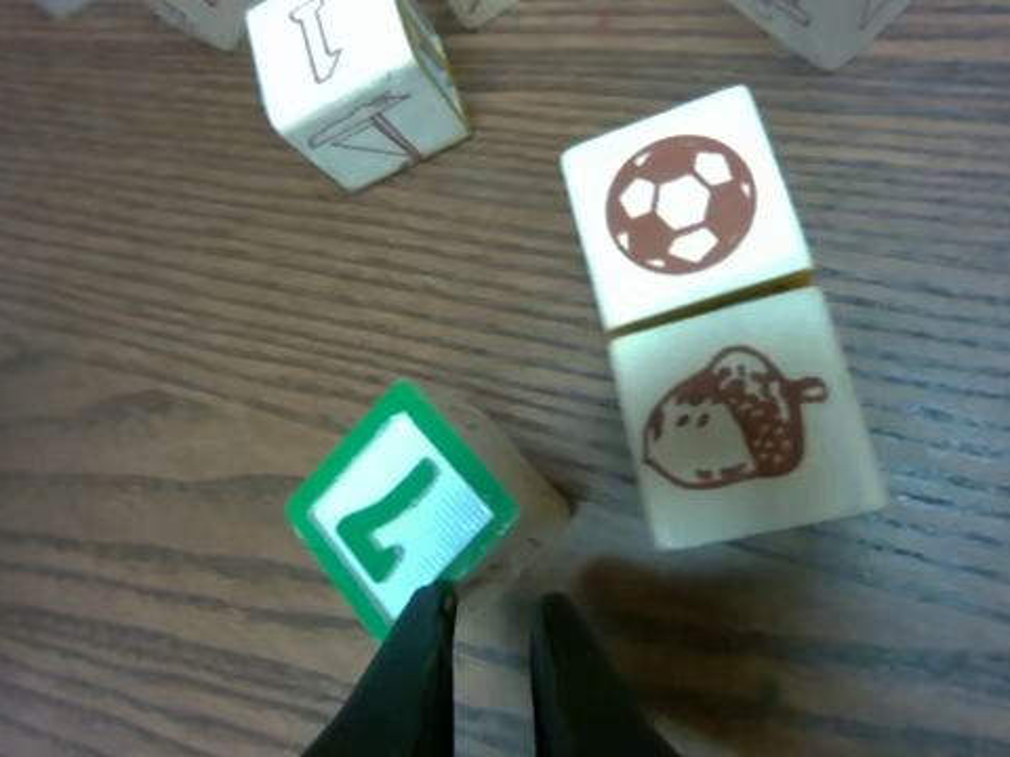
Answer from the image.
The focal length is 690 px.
Suppose the green-edged cube at (x=423, y=505) and the soccer-ball block at (x=680, y=192) swapped spots. In the image, which side of the soccer-ball block at (x=680, y=192) would the green-edged cube at (x=423, y=505) then be on: right or left?
Right
If every pixel's x is replaced by image width minus x, does the green-edged cube at (x=423, y=505) then sit to the left or right of the soccer-ball block at (x=680, y=192)?
Right
With y measured upward from the image's bottom edge, is the y of the soccer-ball block at (x=680, y=192) less than the y of the green-edged cube at (x=423, y=505)?
No
